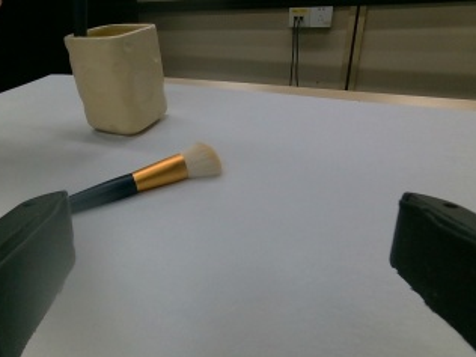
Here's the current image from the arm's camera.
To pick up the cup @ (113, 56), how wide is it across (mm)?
96 mm
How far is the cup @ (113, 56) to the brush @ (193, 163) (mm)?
141 mm
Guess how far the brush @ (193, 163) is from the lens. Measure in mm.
282 mm
